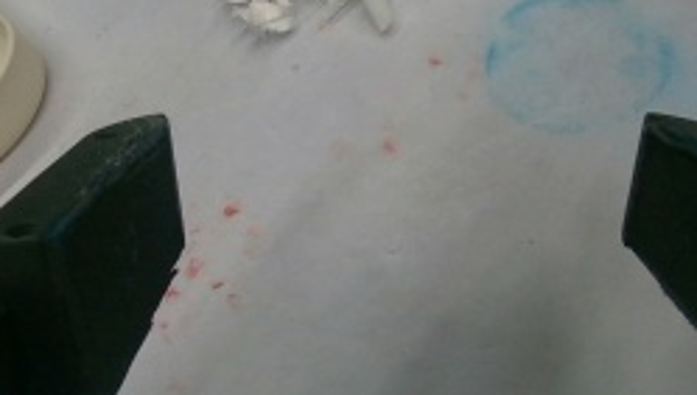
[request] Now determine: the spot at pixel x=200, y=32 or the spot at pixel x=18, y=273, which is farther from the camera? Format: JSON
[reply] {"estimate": "spot at pixel x=200, y=32"}
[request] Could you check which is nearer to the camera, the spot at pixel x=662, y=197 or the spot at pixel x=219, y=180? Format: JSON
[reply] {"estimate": "spot at pixel x=662, y=197"}
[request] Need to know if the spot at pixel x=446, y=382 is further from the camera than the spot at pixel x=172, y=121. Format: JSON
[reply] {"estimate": false}
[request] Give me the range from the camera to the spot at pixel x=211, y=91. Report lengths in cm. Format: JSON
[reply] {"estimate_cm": 19.1}
